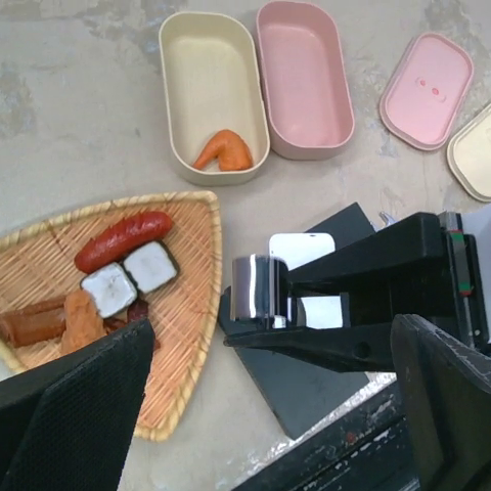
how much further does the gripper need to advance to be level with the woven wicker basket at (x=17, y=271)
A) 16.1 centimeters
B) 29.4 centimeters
A
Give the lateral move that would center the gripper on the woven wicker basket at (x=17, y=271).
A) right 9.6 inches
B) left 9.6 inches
B
